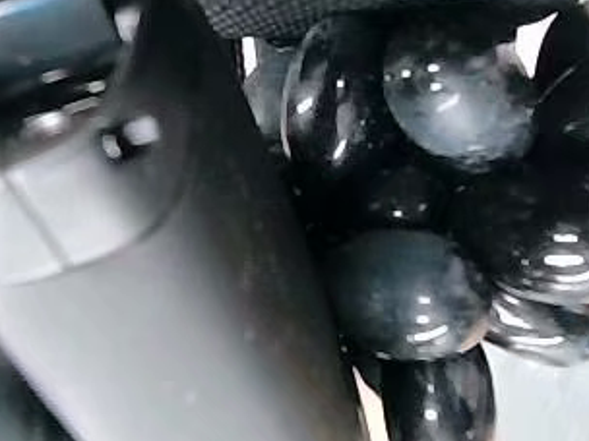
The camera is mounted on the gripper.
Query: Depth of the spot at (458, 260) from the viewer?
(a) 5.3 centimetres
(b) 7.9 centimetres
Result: b
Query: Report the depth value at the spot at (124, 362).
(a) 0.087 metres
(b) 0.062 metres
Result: b
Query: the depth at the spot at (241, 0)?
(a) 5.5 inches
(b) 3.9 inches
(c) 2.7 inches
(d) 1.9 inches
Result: c
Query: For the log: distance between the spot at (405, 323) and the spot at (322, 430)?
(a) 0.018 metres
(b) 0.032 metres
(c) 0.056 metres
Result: a
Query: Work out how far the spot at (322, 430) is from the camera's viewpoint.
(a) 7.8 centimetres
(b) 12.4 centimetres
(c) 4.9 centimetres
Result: a
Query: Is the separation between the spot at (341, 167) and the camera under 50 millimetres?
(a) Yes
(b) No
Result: b
